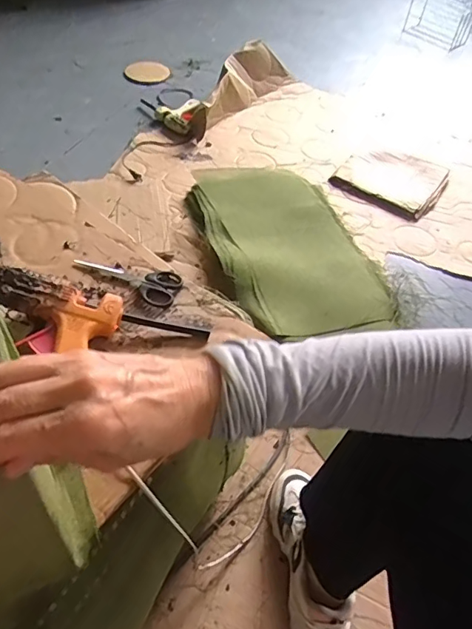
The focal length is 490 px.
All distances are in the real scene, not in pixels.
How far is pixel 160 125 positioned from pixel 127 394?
1417 mm

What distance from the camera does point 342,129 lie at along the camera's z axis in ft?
5.423

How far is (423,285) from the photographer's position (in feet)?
3.879

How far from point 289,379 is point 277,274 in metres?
0.798

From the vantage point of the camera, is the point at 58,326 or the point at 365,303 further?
the point at 365,303

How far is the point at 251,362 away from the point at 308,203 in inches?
41.78

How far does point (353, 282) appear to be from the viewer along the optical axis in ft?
3.743

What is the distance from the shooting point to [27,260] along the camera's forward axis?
694 millimetres

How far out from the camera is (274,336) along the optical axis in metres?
0.988

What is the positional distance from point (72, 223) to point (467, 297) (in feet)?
3.033

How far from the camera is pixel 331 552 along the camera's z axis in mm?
755

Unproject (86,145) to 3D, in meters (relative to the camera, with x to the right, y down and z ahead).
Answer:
(-0.440, -0.499, 1.457)

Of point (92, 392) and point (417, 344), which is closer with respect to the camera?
point (92, 392)

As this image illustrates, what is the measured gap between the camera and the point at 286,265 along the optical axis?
3.682 feet

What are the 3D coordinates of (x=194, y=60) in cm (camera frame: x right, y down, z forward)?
(-15.3, -94.8, 184.0)

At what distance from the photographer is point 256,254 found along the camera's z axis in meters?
1.122

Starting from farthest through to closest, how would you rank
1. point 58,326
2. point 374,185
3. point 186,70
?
1. point 186,70
2. point 374,185
3. point 58,326

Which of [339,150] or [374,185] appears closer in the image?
[374,185]

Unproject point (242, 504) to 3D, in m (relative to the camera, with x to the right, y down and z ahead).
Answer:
(0.011, 0.323, 0.839)

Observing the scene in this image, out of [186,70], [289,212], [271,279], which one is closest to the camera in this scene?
[271,279]

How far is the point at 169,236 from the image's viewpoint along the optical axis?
122.0cm

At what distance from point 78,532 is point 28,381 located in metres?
0.278

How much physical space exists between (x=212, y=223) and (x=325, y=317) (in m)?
0.379
